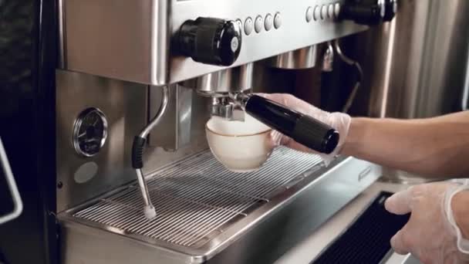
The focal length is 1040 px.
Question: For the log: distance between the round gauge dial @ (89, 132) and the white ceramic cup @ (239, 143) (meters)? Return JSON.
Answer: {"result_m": 0.21}

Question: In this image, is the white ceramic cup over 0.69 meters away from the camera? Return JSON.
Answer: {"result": true}

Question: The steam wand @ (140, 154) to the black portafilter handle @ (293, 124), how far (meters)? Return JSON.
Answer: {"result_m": 0.21}

